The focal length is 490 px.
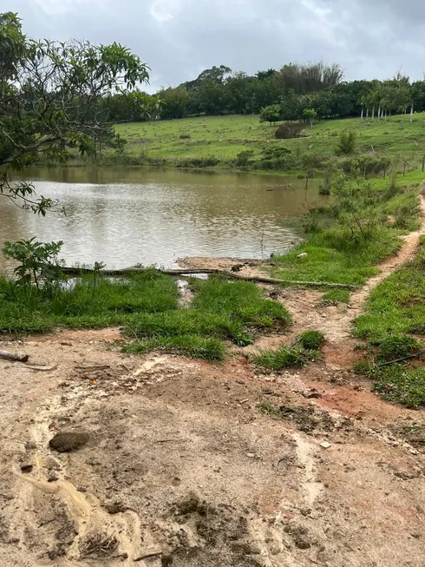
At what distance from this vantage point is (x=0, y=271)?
13.0 metres

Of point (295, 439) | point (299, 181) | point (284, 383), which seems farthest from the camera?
point (299, 181)

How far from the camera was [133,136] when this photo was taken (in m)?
78.8

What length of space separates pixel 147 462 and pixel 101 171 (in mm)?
55369

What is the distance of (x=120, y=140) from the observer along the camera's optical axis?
23.9 feet

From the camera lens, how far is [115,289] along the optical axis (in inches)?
387

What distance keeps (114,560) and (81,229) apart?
1779 centimetres

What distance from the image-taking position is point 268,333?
7953 mm

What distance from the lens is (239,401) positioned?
5293 millimetres

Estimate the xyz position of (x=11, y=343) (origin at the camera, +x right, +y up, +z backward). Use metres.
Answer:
(-2.65, -0.79, -6.47)

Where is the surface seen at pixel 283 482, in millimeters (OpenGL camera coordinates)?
(557, -1565, -3861)

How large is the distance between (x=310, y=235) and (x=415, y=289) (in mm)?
9101

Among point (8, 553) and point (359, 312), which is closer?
point (8, 553)

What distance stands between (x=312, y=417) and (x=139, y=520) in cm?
230

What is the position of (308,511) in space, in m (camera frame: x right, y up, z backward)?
(0.69, -1.65, -3.54)

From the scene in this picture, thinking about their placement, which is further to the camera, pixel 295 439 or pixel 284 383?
pixel 284 383

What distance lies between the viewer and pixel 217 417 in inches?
192

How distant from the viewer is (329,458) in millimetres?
4242

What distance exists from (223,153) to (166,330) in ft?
190

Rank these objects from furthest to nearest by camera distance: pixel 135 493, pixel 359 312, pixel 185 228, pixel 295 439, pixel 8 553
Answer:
pixel 185 228
pixel 359 312
pixel 295 439
pixel 135 493
pixel 8 553

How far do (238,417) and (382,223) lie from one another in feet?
47.6

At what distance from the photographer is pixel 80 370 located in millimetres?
5758

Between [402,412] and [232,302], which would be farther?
[232,302]
